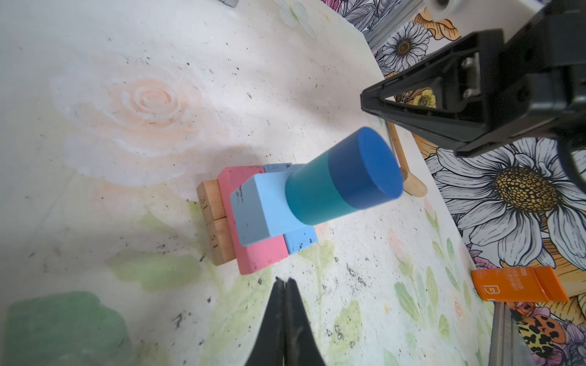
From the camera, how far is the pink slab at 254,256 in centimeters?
11.5
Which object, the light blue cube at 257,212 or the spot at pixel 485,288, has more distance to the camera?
spot at pixel 485,288
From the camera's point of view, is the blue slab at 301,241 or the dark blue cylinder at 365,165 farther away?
blue slab
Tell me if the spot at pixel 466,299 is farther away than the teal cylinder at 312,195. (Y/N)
Y
